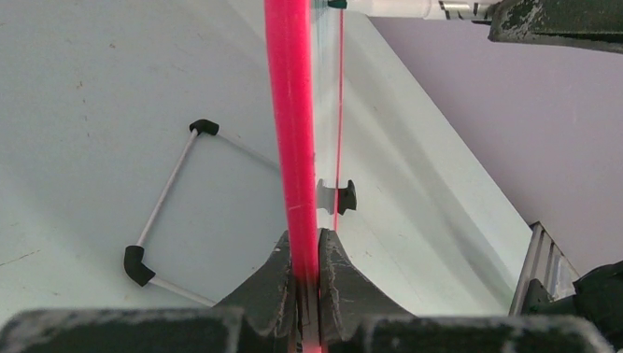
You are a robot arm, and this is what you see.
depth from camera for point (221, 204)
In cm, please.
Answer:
It's roughly 31.9 cm from the lens.
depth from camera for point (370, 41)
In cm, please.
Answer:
It's roughly 75.1 cm from the lens.
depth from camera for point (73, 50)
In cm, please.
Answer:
It's roughly 31.3 cm from the lens.
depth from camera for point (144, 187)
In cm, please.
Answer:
It's roughly 28.5 cm from the lens.
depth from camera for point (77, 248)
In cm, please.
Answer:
It's roughly 23.5 cm from the lens.
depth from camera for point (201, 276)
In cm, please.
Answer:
It's roughly 27.3 cm from the lens.
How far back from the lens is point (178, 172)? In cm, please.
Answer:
Somewhere near 31.0 cm.
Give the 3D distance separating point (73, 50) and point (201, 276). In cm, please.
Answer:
roughly 20.2 cm
